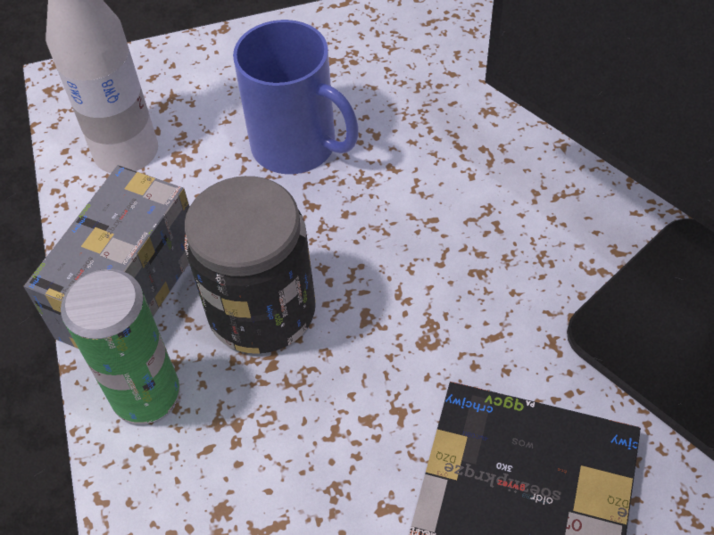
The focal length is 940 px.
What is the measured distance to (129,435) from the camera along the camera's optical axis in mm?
694

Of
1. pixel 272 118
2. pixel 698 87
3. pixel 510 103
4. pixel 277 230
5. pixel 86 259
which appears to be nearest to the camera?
pixel 698 87

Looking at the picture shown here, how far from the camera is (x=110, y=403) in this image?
684mm

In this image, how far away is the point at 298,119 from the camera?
778 mm

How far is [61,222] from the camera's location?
810 mm

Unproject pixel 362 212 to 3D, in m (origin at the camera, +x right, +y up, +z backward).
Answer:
(0.005, 0.047, -0.805)

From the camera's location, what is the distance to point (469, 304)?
0.748 metres

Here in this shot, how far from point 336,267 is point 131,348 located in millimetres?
214

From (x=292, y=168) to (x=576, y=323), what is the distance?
0.920ft

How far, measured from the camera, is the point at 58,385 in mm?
1561

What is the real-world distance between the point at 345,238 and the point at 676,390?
288 millimetres

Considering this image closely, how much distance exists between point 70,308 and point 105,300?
23 millimetres

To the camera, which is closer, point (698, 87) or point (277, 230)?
point (698, 87)

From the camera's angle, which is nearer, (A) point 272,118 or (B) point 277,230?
(B) point 277,230

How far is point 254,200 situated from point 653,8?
0.290 metres

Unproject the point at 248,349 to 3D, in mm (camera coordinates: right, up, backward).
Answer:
(-83, -63, -718)

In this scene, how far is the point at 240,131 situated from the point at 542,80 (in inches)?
11.97

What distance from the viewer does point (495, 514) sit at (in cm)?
63.7

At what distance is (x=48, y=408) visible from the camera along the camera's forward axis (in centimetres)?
153.7

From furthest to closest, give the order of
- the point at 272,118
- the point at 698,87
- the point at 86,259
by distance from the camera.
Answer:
the point at 272,118 → the point at 86,259 → the point at 698,87

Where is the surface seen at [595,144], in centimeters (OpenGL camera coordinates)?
(17.3, 8.9, -68.0)

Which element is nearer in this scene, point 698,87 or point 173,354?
point 698,87

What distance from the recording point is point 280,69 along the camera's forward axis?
829 millimetres
